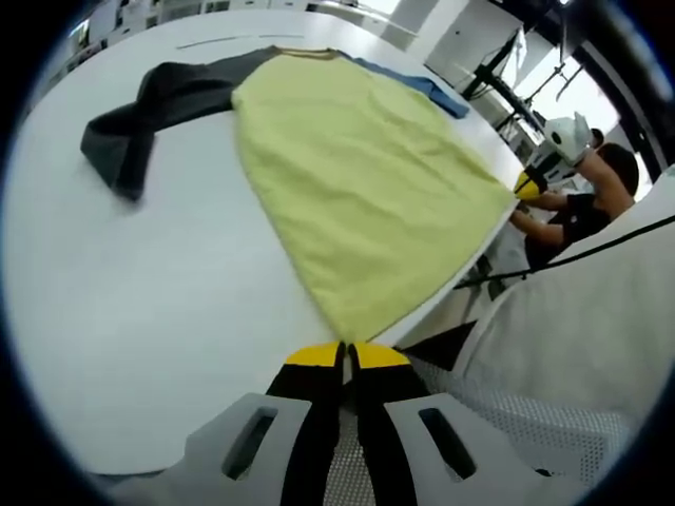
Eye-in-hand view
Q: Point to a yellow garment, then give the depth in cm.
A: (364, 185), 18.1 centimetres
